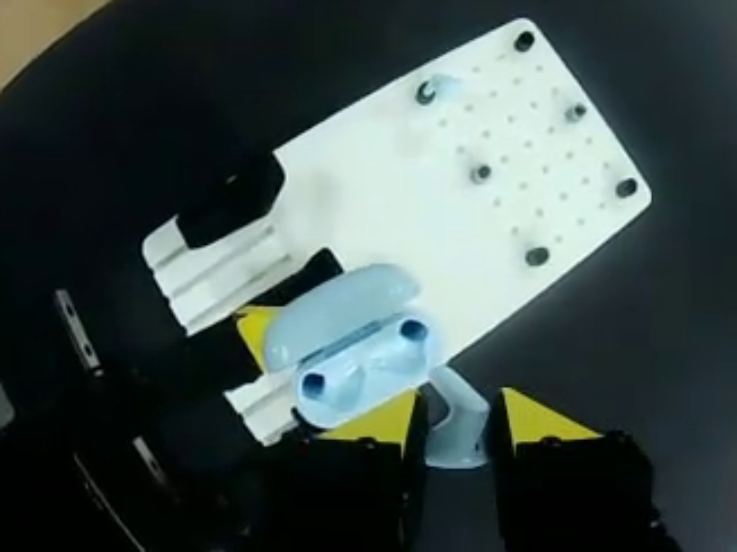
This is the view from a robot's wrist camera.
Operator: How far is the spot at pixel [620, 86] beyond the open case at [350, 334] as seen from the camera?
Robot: 6.0 inches
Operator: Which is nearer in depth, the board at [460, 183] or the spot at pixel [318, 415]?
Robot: The spot at pixel [318, 415]
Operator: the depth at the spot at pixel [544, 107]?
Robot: 11.0 inches
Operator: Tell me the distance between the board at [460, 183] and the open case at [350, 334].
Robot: 6.7 inches
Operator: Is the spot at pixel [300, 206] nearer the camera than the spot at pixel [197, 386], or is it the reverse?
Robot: The spot at pixel [197, 386]
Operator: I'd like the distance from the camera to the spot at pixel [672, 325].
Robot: 11.0 inches
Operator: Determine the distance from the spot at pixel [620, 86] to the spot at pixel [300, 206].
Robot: 9.3 inches
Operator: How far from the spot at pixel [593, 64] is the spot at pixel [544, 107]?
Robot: 2.4 inches
